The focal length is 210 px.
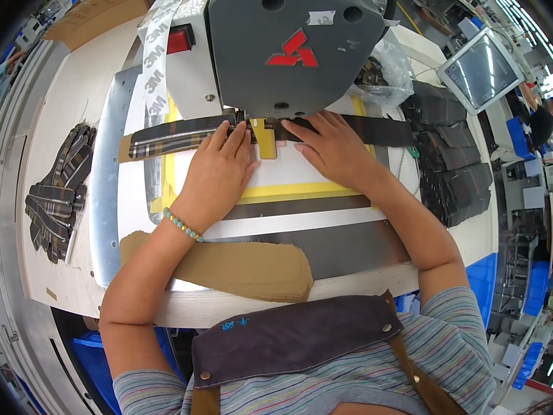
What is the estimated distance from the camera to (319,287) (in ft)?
1.060

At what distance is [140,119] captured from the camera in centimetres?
30.1

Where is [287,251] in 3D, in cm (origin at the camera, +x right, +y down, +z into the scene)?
(1.6, 6.4, 30.3)

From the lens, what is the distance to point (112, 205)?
0.933ft

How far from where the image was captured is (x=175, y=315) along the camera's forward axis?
291 mm

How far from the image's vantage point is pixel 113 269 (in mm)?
276

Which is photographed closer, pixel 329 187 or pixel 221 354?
pixel 221 354

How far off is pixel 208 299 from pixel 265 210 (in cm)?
16.7

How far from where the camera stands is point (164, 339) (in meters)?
0.578

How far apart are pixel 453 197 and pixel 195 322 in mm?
530

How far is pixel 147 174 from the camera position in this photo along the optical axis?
297 millimetres

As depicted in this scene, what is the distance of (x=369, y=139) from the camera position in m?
0.342

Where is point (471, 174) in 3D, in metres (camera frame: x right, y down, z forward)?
(0.444, -0.082, 0.329)

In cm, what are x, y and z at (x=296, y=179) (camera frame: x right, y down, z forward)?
(3.1, -4.3, 32.5)

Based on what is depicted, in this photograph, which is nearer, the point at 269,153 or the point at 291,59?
the point at 291,59

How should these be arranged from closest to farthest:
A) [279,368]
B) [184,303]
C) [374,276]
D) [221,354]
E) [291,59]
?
[291,59]
[279,368]
[221,354]
[184,303]
[374,276]

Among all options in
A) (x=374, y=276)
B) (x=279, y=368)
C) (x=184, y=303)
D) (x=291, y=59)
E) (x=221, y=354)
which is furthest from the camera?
(x=374, y=276)

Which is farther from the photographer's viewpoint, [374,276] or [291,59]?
[374,276]

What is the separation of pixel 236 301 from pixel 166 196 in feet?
0.639

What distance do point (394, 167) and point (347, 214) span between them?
139mm

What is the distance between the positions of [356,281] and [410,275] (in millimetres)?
128

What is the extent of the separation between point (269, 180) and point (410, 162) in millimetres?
278

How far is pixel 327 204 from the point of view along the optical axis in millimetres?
327
